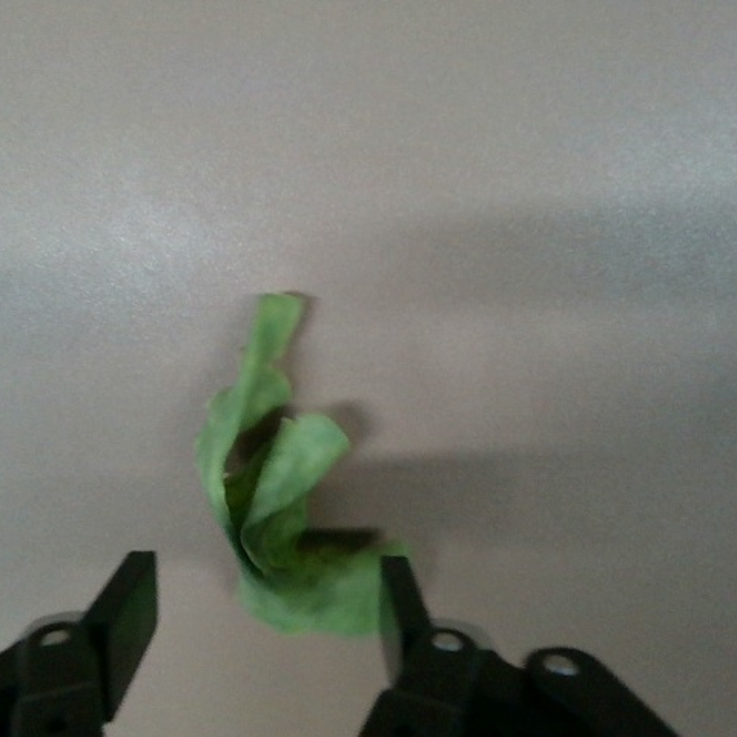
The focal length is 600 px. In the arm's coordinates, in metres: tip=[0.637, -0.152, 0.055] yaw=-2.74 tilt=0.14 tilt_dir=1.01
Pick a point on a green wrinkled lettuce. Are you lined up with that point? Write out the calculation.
Green wrinkled lettuce: pixel (277, 490)
Spot straight below the gripper: (288, 535)
Gap right in the image ≈ -0.002 m
Gap up in the image ≈ 0.019 m
Image right, in the arm's axes = (cos(yaw), sin(yaw)) = (cos(-2.74), sin(-2.74)) = (-0.920, -0.391)
Image up, in the arm's axes = (-sin(yaw), cos(yaw)) = (0.391, -0.920)
Move = gap right * image right + gap up * image up = -0.002 * (-0.920, -0.391) + 0.019 * (0.391, -0.920) = (0.009, -0.017) m
Target = tip + move = (0.637, -0.152) + (0.009, -0.017) = (0.646, -0.169) m
Distance to move = sqrt(0.009^2 + (-0.017)^2) = 0.019 m
Lined up (within 0.02 m)? 0.019 < 0.02, so yes
